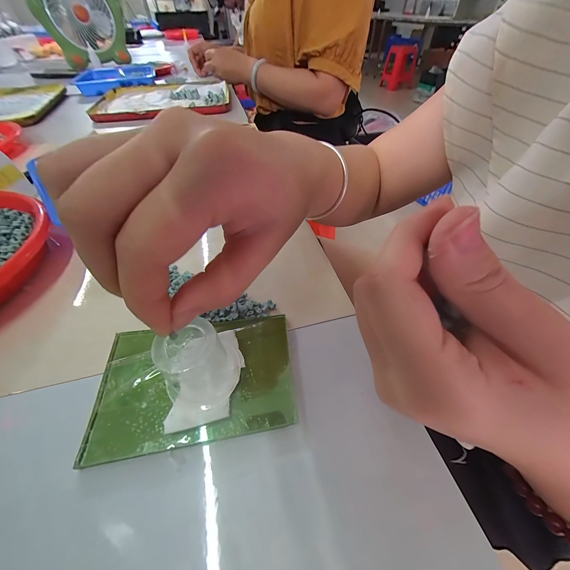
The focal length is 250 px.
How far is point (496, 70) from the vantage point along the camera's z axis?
17.0 centimetres

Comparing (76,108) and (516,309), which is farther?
(76,108)

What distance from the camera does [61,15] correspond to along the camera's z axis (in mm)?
803

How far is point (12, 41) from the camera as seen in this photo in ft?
3.229

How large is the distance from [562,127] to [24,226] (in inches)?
14.35

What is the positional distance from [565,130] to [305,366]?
0.187 m

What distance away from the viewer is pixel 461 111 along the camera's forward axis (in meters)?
0.195

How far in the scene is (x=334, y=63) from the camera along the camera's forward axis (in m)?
0.503

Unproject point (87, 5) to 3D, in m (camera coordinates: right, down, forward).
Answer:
(-0.622, -0.882, 0.779)

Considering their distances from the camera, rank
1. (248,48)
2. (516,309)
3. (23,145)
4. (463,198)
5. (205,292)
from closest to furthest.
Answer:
(516,309), (205,292), (463,198), (23,145), (248,48)

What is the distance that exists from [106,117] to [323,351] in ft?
1.743

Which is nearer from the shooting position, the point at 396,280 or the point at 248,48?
the point at 396,280

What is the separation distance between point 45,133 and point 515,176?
623 mm

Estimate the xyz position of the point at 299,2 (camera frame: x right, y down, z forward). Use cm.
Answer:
(2.8, -55.0, 48.1)

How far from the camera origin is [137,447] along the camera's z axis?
0.114 metres

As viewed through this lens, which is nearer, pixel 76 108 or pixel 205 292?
pixel 205 292

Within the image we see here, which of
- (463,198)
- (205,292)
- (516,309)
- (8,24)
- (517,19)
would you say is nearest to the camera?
(516,309)

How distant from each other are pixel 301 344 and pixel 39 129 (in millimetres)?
566

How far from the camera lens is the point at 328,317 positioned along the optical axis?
0.165 m

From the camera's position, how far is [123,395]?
0.423 ft

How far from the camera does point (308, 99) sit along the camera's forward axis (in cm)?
56.2

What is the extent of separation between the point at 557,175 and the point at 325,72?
0.553 m

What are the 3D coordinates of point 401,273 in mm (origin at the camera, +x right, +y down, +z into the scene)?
(38, -4, 81)
